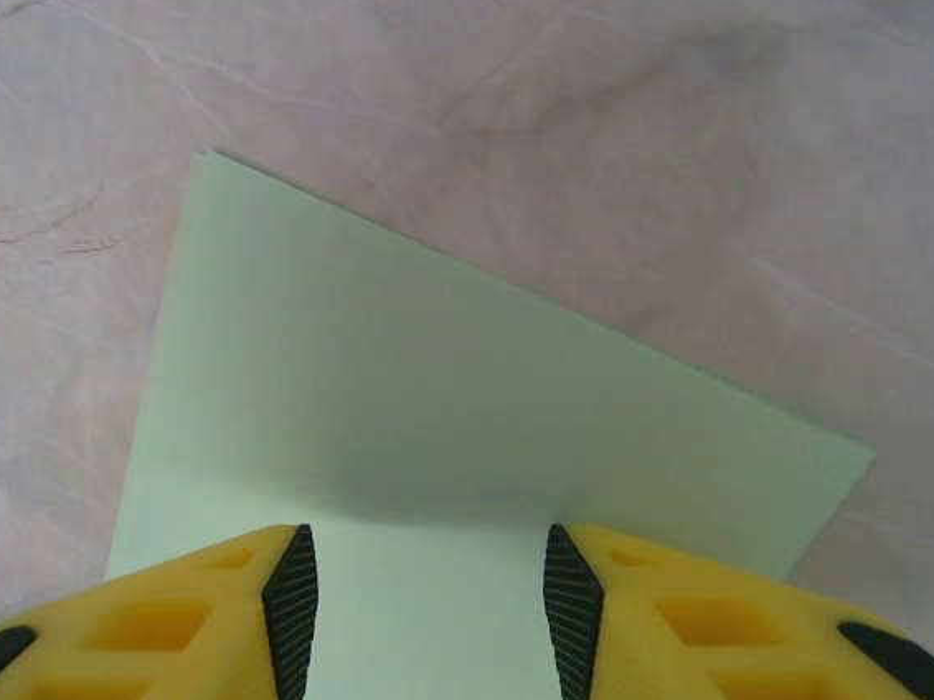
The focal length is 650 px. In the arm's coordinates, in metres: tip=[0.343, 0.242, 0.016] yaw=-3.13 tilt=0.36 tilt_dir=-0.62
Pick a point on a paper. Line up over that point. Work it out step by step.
Paper: at (444, 393)
Spot straight below the gripper: (441, 533)
Offset right in the image ≈ 0.001 m
Offset up in the image ≈ 0.023 m
Image right, in the arm's axes = (cos(yaw), sin(yaw)) = (cos(-3.13), sin(-3.13)) = (-1.000, -0.012)
Image up, in the arm's axes = (-sin(yaw), cos(yaw)) = (0.012, -1.000)
Move = offset right · image right + offset up · image up = 0.001 · (-1.000, -0.012) + 0.023 · (0.012, -1.000) = (-0.001, -0.023) m
New position = tip + move = (0.343, 0.242) + (-0.001, -0.023) = (0.342, 0.219) m
Length of the move = √((-0.001)² + (-0.023)²) = 0.023 m
Lined up before moving (within 0.02 m)? 0.023 ≥ 0.02, so no
